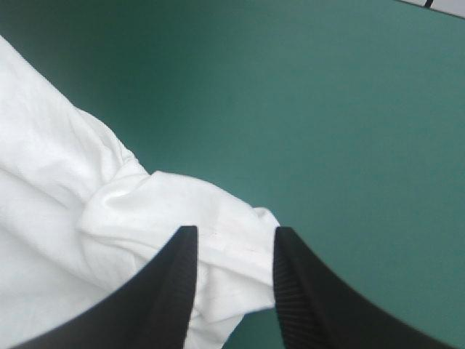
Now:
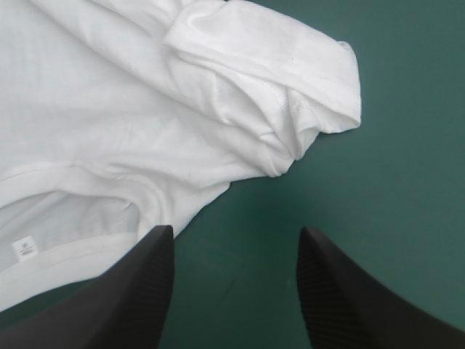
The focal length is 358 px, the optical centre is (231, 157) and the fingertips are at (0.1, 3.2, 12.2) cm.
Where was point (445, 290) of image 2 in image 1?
out of view
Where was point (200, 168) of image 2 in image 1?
out of view
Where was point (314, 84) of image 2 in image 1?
[240, 258]
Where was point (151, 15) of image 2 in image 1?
[66, 189]
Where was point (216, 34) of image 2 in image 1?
[135, 212]
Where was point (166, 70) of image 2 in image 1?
[79, 250]
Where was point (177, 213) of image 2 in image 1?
out of view
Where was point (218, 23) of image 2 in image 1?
[137, 201]
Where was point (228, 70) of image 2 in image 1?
[147, 249]
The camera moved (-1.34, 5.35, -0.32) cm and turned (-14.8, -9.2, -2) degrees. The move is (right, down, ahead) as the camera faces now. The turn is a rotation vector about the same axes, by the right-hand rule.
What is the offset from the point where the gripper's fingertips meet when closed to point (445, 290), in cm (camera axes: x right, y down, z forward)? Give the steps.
In image 1: out of view, so can't triangulate
Estimated depth ≈ 23.5 cm
Right of the camera ≈ 13.9 cm
Down from the camera ≈ 8.6 cm
Offset = (right, down, depth) − fingertips = (13.9, 8.6, 23.5) − (0.1, 3.2, 12.2) = (13.8, 5.4, 11.3) cm
Is that point where the fingertips would close? no
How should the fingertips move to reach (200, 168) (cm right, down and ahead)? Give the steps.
In image 1: out of view, so can't triangulate
Estimated depth ≈ 24.8 cm
Right of the camera = (x − centre x) × depth / focal length = (200 − 231) × 24.8 / 358 = -2.1 cm
Down from the camera = (y − centre y) × depth / focal length = (168 − 157) × 24.8 / 358 = 0.8 cm
Offset = (right, down, depth) − fingertips = (-2.1, 0.8, 24.8) − (0.1, 3.2, 12.2) = (-2.2, -2.4, 12.6) cm
Is that point where the fingertips would close? no
